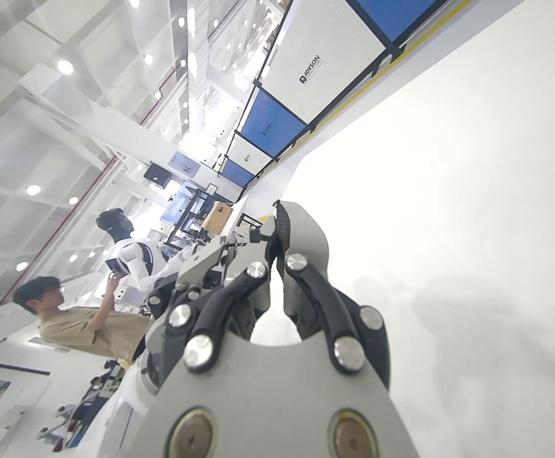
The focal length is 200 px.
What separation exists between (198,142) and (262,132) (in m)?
2.629

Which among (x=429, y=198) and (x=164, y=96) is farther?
(x=164, y=96)

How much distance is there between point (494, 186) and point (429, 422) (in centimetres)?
18.9

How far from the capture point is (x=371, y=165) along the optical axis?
0.325 m

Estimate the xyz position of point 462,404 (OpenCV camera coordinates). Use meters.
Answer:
(0.111, 0.122, 0.124)

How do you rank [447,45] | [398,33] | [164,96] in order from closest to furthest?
[447,45], [398,33], [164,96]

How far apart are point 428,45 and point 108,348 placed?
2.946 metres

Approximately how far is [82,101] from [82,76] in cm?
36.1

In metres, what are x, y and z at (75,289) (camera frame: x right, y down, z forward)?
(-4.574, 1.566, 4.084)

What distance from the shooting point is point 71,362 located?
2.699 metres

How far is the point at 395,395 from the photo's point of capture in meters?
0.155

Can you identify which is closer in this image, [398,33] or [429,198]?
[429,198]

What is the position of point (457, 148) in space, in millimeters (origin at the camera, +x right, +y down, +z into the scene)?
(183, -73, 212)

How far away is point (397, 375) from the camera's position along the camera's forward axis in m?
0.160

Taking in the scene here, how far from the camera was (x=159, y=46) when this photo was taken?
136.66 inches

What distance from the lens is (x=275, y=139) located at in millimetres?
3027

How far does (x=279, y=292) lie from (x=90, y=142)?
189.62 inches

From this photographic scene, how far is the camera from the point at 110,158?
3.929 m

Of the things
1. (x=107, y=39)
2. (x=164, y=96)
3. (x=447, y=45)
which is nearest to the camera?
(x=447, y=45)

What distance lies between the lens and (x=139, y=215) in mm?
4386

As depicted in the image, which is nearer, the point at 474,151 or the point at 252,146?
the point at 474,151

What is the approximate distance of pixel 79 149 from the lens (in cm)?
328.5
